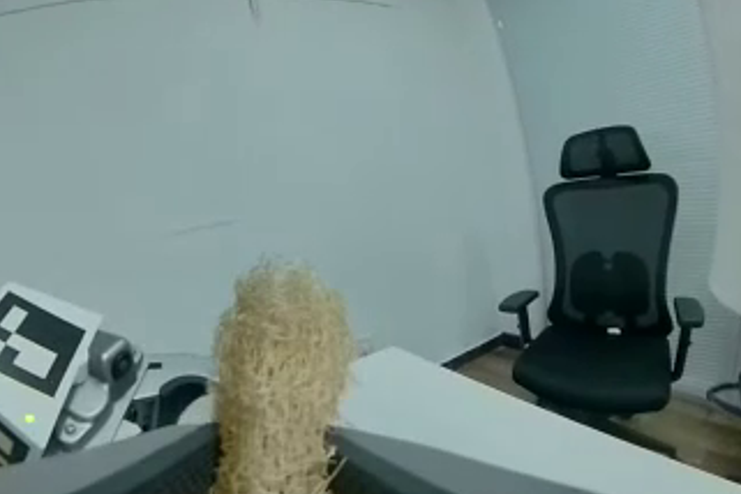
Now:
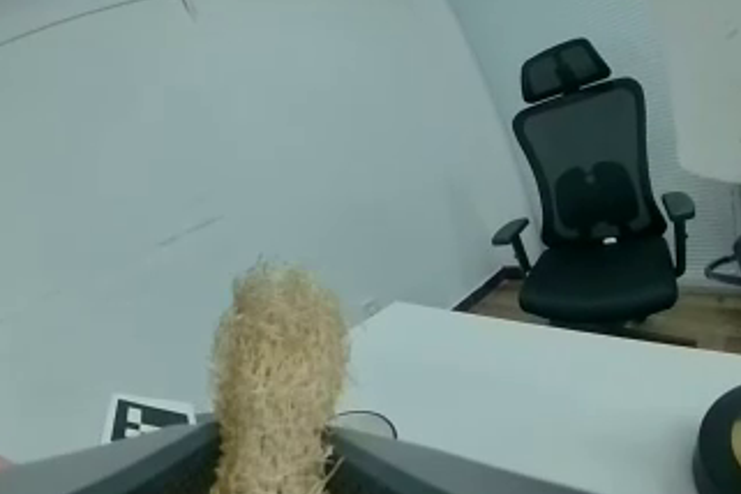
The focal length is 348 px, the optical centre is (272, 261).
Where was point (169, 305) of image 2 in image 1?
[167, 296]
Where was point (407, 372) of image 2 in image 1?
[390, 420]
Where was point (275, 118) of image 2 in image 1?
[313, 138]
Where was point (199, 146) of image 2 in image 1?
[233, 147]
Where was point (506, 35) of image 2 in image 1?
[555, 107]
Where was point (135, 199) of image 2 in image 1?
[159, 184]
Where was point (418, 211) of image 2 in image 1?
[432, 259]
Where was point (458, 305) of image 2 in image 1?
[449, 362]
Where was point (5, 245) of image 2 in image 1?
[22, 199]
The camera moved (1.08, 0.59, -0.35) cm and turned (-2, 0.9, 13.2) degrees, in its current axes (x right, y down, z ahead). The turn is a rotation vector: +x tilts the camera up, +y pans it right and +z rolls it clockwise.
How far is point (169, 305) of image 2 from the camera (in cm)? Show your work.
Match in image 1: (167, 296)
Lens distortion: small
Without the rotation = (167, 296) rotated by (2, -0.9, -13.2) degrees = (171, 308)
Disparity in y = 308 - 305 = 3 px, too small to triangulate
Estimated depth ≈ 140.2 cm
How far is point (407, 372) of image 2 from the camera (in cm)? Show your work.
Match in image 1: (390, 420)
Lens distortion: too large to triangulate
Estimated depth ≈ 44.2 cm
